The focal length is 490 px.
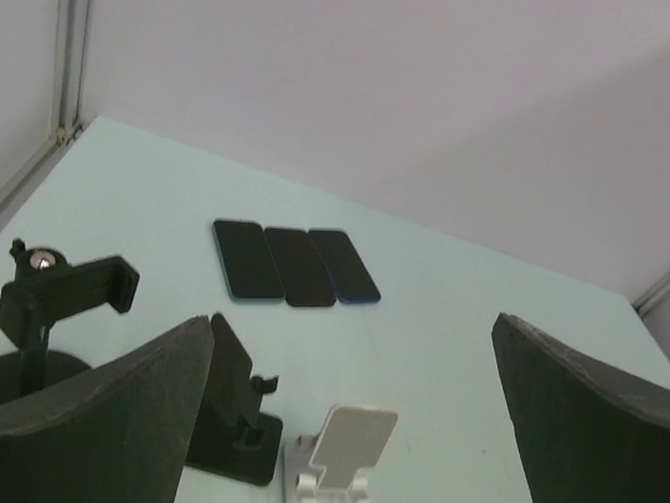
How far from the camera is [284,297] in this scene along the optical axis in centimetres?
62.9

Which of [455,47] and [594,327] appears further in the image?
[594,327]

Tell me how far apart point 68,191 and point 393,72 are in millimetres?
484

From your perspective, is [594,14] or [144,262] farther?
[594,14]

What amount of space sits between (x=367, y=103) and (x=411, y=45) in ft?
0.357

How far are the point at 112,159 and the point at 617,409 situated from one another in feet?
2.469

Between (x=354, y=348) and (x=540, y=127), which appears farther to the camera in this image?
(x=540, y=127)

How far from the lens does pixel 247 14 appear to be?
26.99 inches

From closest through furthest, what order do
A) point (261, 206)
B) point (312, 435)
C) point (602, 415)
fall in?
point (602, 415), point (312, 435), point (261, 206)

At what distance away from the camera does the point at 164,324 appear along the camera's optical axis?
53.6 centimetres

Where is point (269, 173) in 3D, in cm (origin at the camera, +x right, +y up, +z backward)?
(-11.2, 13.5, -84.7)

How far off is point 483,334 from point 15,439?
28.93 inches

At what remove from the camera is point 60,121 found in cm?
75.0

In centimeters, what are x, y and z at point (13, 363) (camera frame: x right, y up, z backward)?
(-27.9, -9.7, -42.9)

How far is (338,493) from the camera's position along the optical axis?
46.5 centimetres

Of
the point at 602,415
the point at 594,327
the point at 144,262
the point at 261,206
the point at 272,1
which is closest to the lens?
the point at 602,415

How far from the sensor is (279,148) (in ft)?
2.681

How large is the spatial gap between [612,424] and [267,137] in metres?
0.774

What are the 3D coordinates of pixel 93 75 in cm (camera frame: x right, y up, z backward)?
(-36.0, 26.3, -73.8)

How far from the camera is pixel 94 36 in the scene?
70.4 cm

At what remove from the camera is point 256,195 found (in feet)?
2.569

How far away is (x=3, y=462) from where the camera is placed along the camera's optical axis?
0.064 m

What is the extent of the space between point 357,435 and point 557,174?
0.659 metres
